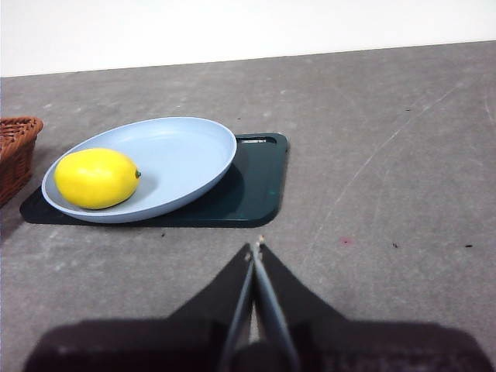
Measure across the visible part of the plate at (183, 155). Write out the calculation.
Physical span ≈ 18.9 cm
Opposite edges: (43, 194), (236, 146)
Span in pixels = √((236 - 43)² + (194 - 146)²) = 199 px
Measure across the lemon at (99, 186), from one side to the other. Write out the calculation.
Physical span ≈ 5.5 cm
Opposite edges: (90, 149), (104, 207)
Span in pixels = √((104 - 90)² + (207 - 149)²) = 60 px
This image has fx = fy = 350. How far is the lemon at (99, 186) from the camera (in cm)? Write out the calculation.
Distance from the camera = focal length × physical span / span in pixels = 350 × 5.5 / 60 = 32.1 cm
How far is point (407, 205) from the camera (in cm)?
31.0
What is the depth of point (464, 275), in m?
0.246
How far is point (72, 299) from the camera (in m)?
0.268
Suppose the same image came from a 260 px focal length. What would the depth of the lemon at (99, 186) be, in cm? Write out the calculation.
Distance from the camera = focal length × physical span / span in pixels = 260 × 5.5 / 60 = 23.8 cm
